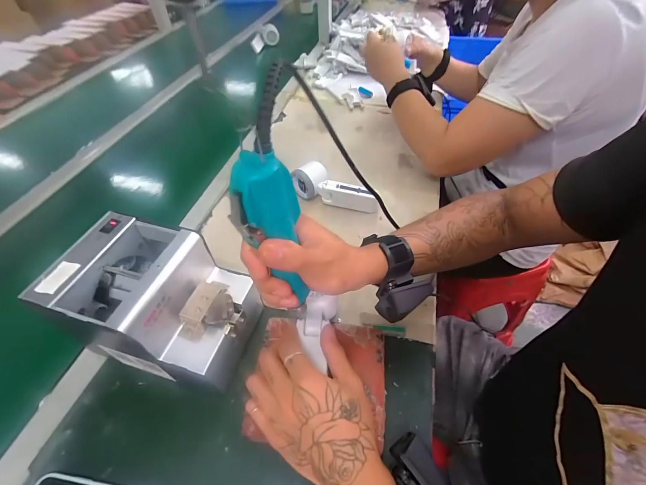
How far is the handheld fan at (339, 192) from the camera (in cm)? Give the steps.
Edges: (293, 182), (377, 201)
True size ≈ 16.0 cm
Size in pixels = √((377 − 293)² + (201 − 182)²) = 86 px
Focal length ≈ 310 px
Distance from the camera = focal length × true size ÷ size in pixels = 310 × 16.0 ÷ 86 = 57.7 cm
